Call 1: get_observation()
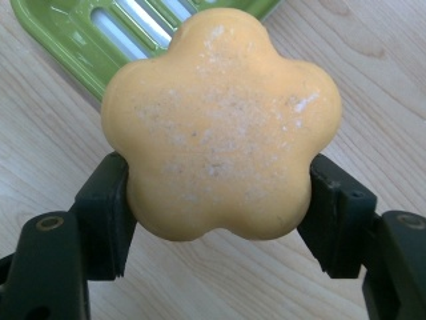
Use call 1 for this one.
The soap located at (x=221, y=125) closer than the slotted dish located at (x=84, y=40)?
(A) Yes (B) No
(A)
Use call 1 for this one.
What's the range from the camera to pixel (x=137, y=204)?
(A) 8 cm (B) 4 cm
(A)
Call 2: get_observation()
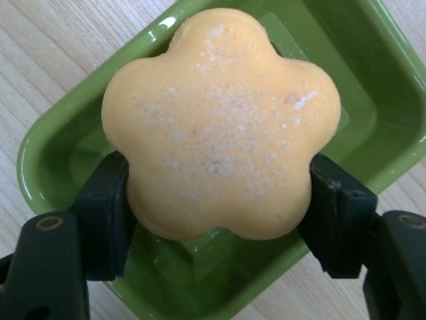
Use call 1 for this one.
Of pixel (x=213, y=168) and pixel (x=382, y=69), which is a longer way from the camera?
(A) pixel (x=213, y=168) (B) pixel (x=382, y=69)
(B)
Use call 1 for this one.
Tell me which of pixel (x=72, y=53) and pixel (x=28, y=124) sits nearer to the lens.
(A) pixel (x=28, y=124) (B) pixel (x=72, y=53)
(B)
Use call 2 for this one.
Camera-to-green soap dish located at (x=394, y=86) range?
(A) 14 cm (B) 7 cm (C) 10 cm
(C)
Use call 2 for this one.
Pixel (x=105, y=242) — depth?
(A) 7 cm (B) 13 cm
(A)
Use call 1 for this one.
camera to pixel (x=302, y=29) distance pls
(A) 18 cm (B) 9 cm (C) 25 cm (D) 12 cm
(A)
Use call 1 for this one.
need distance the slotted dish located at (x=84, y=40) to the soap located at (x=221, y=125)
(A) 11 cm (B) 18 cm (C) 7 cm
(A)
